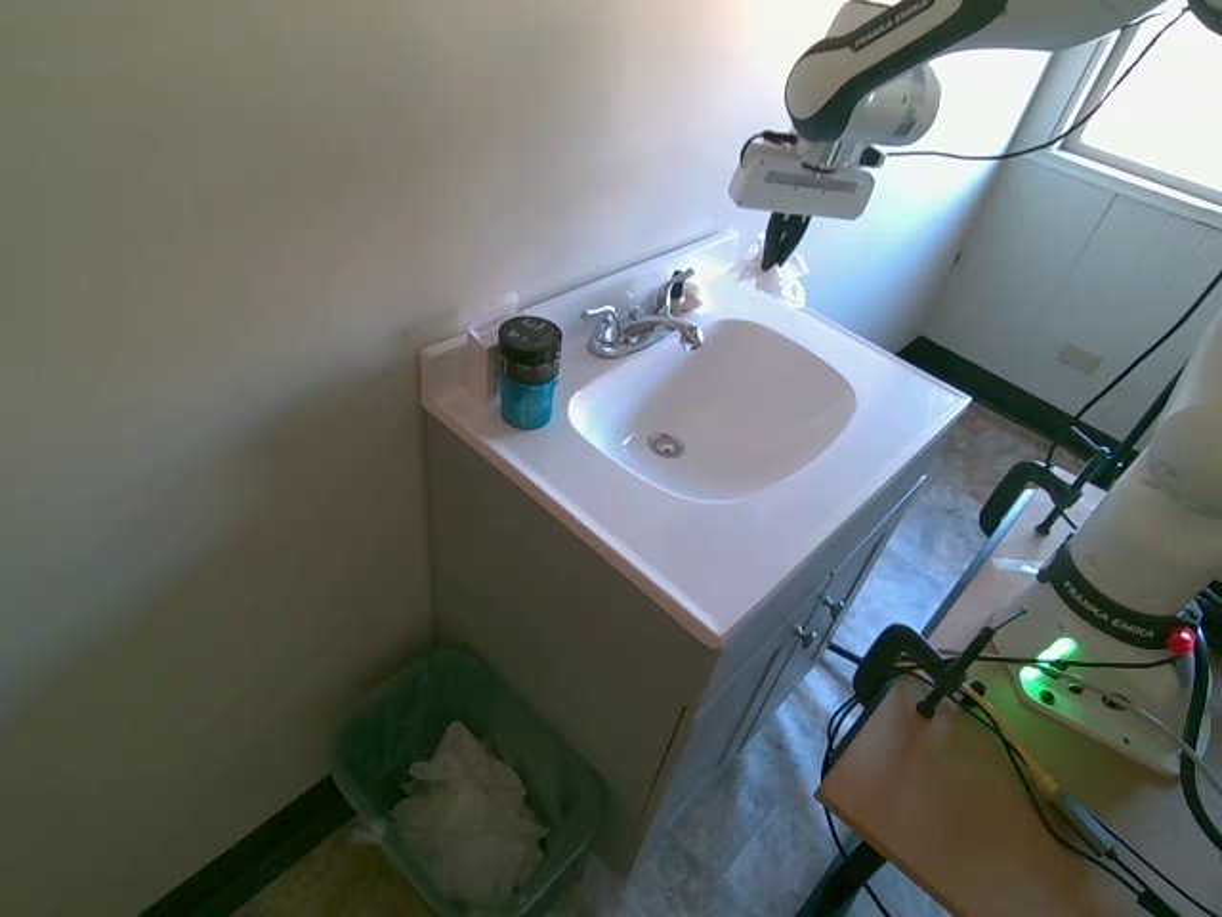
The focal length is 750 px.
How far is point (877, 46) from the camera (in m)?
0.710
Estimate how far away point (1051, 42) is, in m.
0.649
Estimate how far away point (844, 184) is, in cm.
98.2
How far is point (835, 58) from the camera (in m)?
0.747
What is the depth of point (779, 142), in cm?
92.8
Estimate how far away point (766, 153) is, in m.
0.921
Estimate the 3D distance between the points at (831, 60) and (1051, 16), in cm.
19.7
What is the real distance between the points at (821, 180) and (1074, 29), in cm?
36.1
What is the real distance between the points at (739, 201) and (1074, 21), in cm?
40.3
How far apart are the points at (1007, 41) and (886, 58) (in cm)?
10.1
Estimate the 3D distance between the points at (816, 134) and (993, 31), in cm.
18.9
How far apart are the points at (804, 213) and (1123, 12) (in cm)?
42.4
